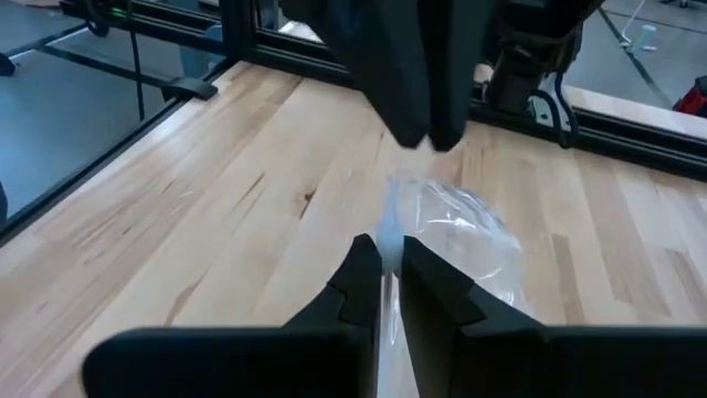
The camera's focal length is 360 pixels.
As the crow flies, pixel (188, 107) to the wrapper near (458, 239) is 33.9 cm.
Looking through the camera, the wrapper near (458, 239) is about 19.4 cm away.
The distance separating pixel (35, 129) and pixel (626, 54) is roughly 399.0 cm.
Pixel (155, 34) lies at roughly 51.1 cm from the camera.
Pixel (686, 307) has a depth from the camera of 28.8 cm.
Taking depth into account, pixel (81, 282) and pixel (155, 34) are 40.9 cm apart.
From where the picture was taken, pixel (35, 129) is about 151.4 cm away.
